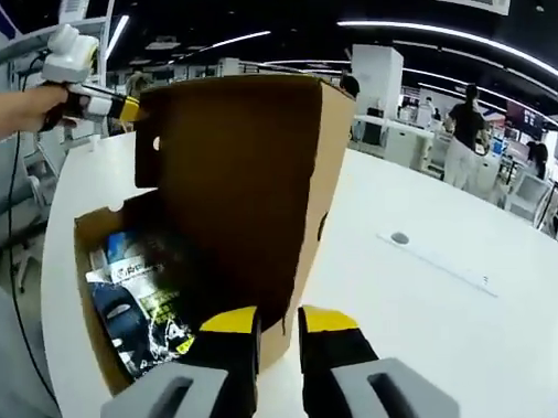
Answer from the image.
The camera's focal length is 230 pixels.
From the camera, how far is the spot at pixel (396, 311)? Answer in millimeters. Answer in JSON.
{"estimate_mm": 265}
At which pixel can you see a glossy dark printed packet, and how far away, in millimeters? Answer in JSON.
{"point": [145, 303], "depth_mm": 178}
Tell me the distance between the camera and the spot at pixel (361, 160). Answer in millimeters. Answer in JSON.
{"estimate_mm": 891}
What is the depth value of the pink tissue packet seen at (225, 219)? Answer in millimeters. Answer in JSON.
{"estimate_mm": null}
